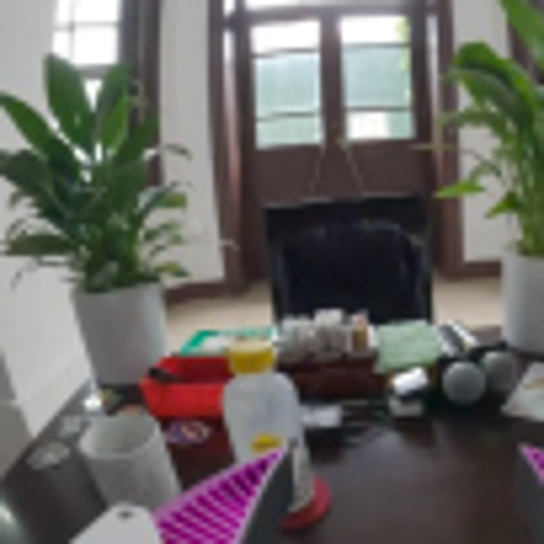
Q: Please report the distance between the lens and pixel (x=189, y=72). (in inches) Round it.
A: Around 163 inches.
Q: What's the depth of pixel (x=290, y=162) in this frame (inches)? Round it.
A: That's 178 inches.
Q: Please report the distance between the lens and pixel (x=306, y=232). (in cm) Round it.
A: Depth: 121 centimetres.
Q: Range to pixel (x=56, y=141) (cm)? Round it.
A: It's about 67 centimetres away.
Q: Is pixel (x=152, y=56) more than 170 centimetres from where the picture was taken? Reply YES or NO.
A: YES
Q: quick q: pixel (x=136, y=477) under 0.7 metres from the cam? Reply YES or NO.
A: YES
